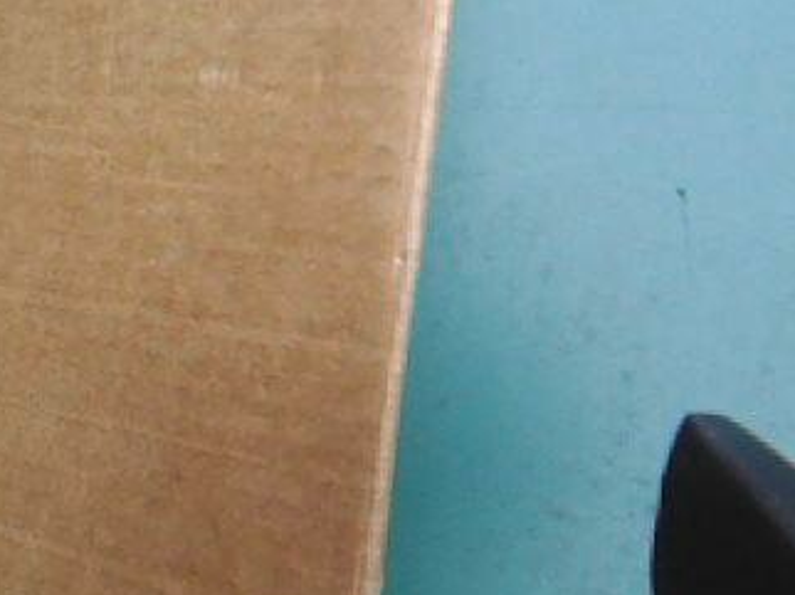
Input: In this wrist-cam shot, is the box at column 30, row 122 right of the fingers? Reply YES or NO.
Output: NO
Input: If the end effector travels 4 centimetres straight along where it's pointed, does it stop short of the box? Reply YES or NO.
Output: YES
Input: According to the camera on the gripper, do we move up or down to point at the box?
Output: up
